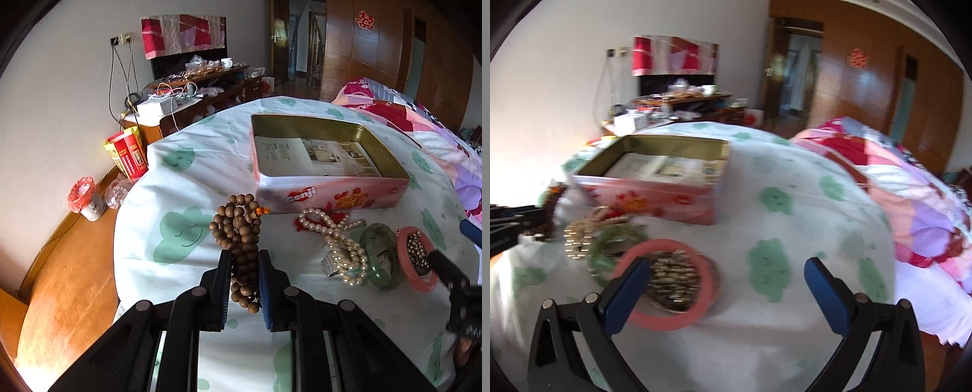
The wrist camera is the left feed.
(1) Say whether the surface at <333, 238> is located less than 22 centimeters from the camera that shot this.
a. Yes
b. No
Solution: a
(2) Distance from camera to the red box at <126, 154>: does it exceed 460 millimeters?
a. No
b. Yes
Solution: b
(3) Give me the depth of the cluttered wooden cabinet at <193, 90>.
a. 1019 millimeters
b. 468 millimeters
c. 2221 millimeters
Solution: a
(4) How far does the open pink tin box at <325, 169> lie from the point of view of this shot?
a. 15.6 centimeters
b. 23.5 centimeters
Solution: b
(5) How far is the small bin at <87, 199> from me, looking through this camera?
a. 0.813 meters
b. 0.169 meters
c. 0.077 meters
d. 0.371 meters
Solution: a
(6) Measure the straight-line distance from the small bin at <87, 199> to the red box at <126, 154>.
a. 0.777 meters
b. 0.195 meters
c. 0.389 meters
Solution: c
